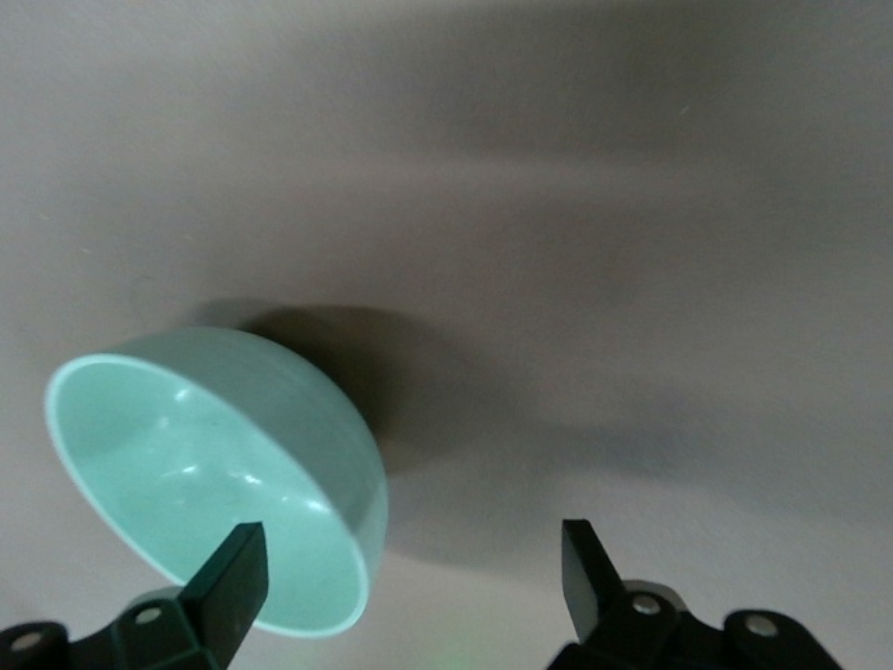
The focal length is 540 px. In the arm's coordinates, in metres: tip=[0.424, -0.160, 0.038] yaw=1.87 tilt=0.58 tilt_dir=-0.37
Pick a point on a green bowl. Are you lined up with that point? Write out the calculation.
Green bowl: pixel (190, 432)
Where the gripper would land: (468, 434)
Gap right in the image ≈ -0.127 m
Gap up in the image ≈ -0.027 m
Image right, in the arm's axes = (cos(yaw), sin(yaw)) = (cos(1.87), sin(1.87)) = (-0.295, 0.956)
Image up, in the arm's axes = (-sin(yaw), cos(yaw)) = (-0.956, -0.295)
Move = gap right * image right + gap up * image up = -0.127 * (-0.295, 0.956) + (-0.027) * (-0.956, -0.295) = (0.063, -0.113) m
Target = tip + move = (0.424, -0.160) + (0.063, -0.113) = (0.487, -0.273) m
Distance to move = sqrt(0.063^2 + (-0.113)^2) = 0.129 m
Lined up (within 0.02 m)? 0.129 >= 0.02, so no
